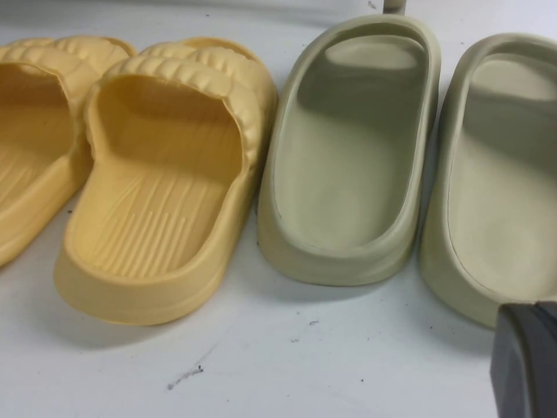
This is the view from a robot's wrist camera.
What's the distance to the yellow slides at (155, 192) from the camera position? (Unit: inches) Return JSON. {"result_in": 11.9}
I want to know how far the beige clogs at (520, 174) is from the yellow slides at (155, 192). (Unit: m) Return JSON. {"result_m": 0.210}
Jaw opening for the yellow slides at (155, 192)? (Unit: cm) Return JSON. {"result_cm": 9.3}
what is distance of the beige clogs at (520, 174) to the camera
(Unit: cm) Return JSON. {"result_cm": 30.4}
